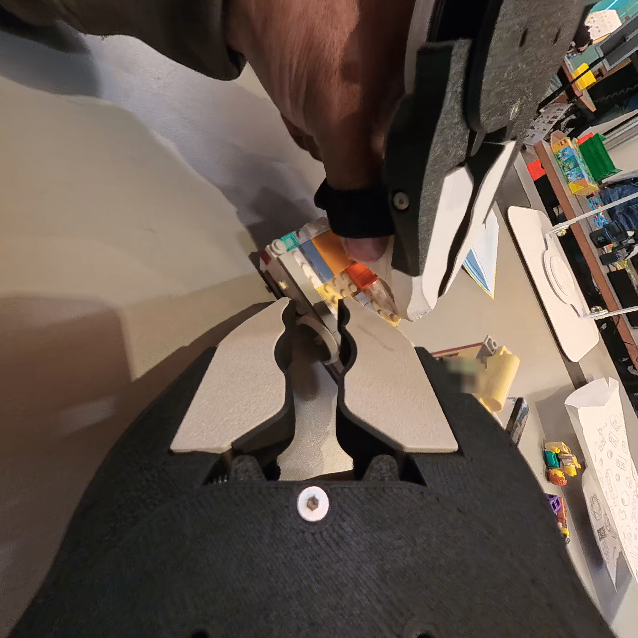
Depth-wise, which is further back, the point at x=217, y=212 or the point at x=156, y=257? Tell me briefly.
The point at x=217, y=212 sits farther back.
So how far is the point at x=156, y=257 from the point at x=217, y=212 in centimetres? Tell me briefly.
Approximately 4.4cm.
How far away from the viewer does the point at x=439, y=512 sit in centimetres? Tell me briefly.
4.9cm.
